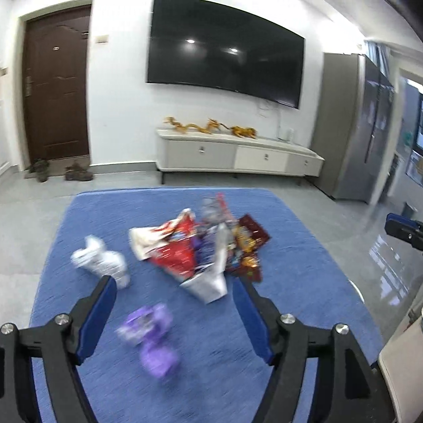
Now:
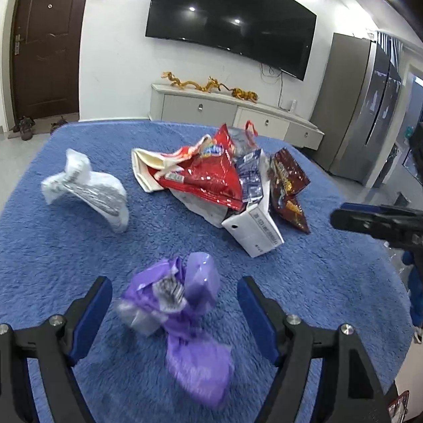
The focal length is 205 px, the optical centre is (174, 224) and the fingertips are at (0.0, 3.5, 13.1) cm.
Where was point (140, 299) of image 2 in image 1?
[130, 326]
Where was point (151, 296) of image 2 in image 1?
[136, 324]
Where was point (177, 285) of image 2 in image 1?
[148, 322]
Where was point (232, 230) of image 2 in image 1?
[187, 289]
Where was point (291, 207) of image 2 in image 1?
[247, 262]
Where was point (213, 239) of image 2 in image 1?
[180, 292]
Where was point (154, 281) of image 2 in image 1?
[137, 320]
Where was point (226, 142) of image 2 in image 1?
[191, 226]
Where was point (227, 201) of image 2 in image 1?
[185, 272]
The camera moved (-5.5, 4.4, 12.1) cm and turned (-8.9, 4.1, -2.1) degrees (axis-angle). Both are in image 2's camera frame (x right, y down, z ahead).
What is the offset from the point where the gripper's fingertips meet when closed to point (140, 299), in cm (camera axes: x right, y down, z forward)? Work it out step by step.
In image 1: (130, 326)
Lens distortion: too large to triangulate
Depth by eye: about 11.5 cm
Right of the camera: about -2.0 cm
Down from the camera: about 4.5 cm
Offset = (right, down, depth) - fingertips = (-2.0, 4.5, 11.5) - (0.0, 3.5, 13.1) = (-2.0, 1.0, -1.6) cm
Between the fingers? maybe
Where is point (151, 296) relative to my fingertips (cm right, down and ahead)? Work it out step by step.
In image 1: (136, 324)
Lens distortion: too large to triangulate
Depth by eye: about 11.5 cm
Right of the camera: about -1.4 cm
Down from the camera: about 4.3 cm
Offset = (right, down, depth) - fingertips = (-1.4, 4.3, 11.5) - (0.0, 3.5, 13.1) = (-1.4, 0.8, -1.6) cm
Between the fingers? yes
